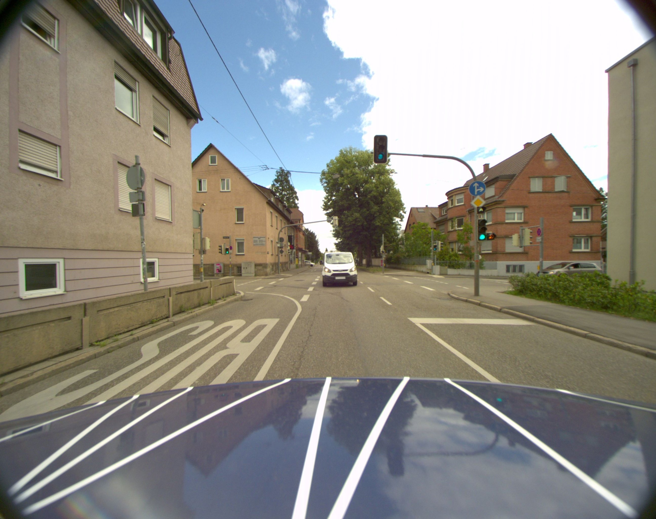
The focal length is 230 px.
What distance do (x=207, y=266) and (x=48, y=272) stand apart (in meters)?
17.9

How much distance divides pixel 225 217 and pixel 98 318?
760 inches

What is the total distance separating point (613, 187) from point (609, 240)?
2221 mm

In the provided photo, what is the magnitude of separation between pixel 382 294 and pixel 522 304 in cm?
496

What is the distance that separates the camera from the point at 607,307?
6114mm

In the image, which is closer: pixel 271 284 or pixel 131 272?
pixel 131 272

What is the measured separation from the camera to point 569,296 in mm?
7110

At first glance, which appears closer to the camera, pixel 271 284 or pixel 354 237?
pixel 271 284

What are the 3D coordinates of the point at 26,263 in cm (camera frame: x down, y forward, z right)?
(3, 461, -607)

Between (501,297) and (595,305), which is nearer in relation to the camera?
(595,305)

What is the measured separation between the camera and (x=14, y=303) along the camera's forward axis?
4.45 meters

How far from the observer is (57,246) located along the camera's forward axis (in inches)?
203

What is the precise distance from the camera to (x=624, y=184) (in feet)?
30.7

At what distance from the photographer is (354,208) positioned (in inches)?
1223

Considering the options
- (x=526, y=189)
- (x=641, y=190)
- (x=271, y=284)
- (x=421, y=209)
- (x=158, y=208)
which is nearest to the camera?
(x=158, y=208)

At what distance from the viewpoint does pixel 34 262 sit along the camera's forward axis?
474 cm

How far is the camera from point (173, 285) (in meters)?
8.90

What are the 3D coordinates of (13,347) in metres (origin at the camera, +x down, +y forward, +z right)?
(1.16, 3.13, -4.29)

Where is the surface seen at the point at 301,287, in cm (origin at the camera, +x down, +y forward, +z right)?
(154, 1417, -173)

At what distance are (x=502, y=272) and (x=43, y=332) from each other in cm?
2782

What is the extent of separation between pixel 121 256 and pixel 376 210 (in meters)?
27.0

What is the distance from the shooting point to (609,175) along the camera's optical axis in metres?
9.81

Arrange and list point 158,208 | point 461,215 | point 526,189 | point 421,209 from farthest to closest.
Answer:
point 421,209 → point 461,215 → point 526,189 → point 158,208
